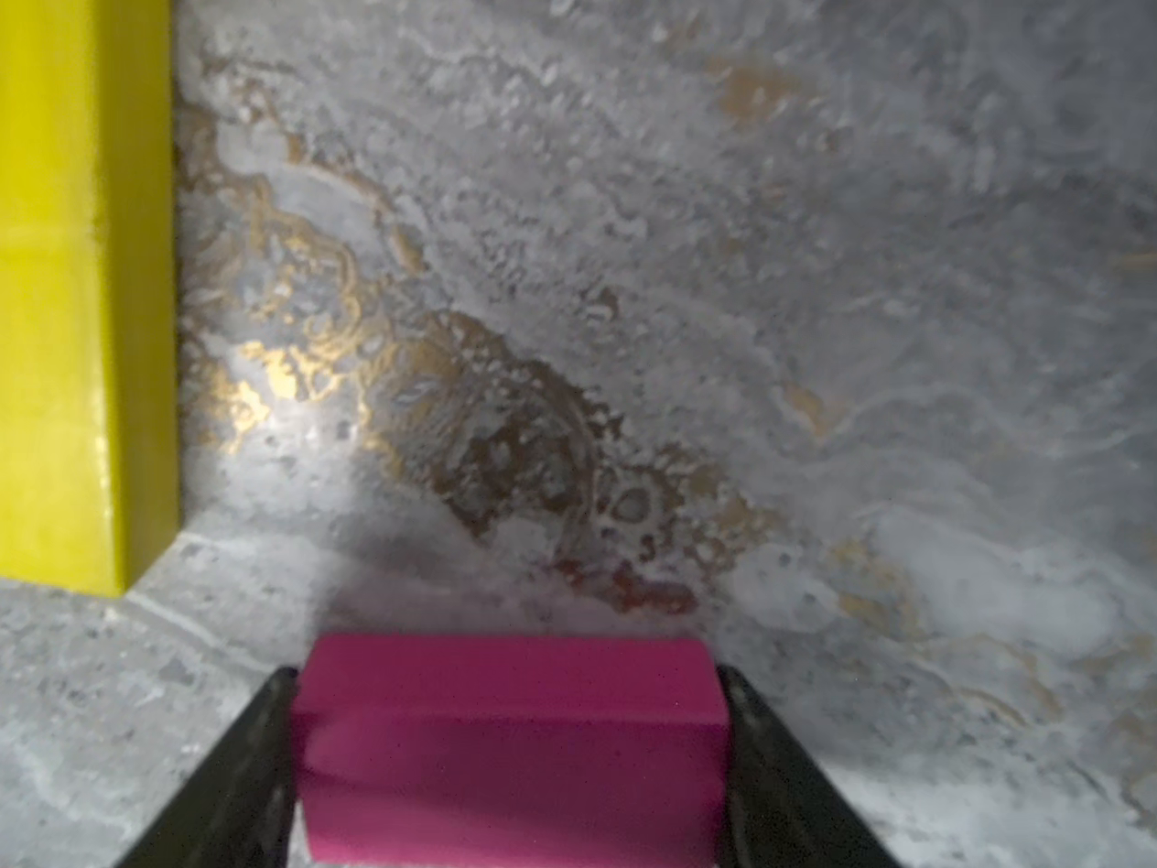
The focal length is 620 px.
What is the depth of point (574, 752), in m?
0.083
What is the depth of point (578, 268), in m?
0.081
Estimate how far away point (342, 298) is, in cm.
8.4
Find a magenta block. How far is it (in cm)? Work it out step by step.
Pixel: (480, 753)
Opposite edges: (295, 749), (727, 758)
Span in pixels = √((727 − 295)² + (758 − 749)²) = 432 px
Physical span ≈ 5.9 cm
Depth = focal length × physical span ÷ span in pixels = 620 × 5.9 ÷ 432 = 8.5 cm
